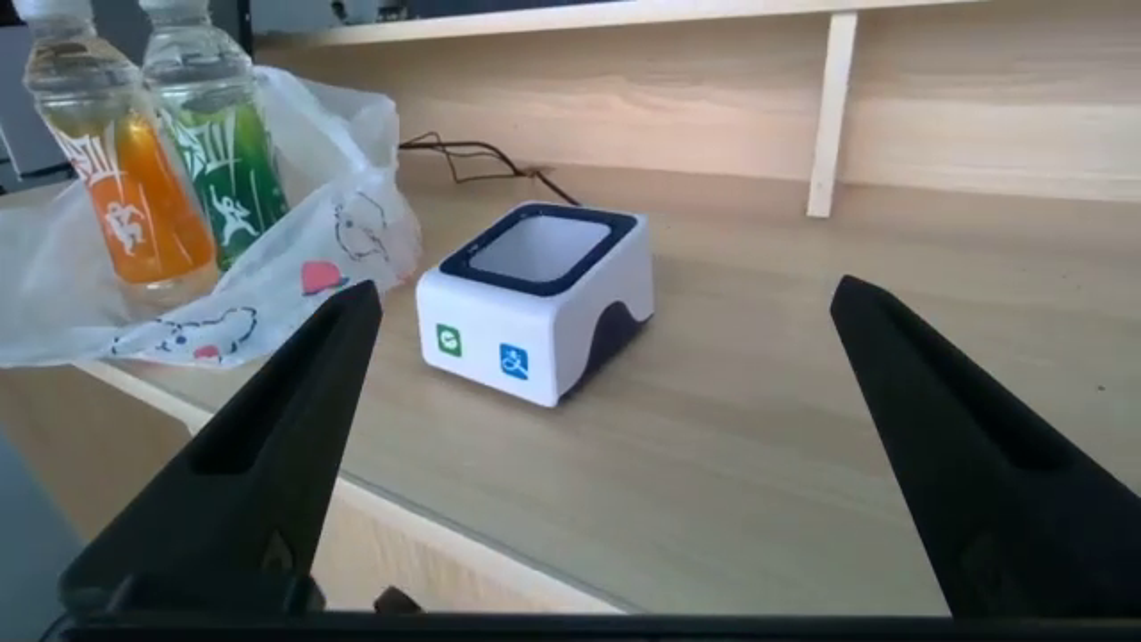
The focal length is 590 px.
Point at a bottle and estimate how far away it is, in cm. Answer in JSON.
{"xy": [197, 63], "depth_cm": 37.7}
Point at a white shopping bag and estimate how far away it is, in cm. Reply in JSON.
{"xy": [343, 241], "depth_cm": 39.7}
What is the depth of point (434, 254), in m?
0.50
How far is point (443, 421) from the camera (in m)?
0.31
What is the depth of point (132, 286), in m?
0.45
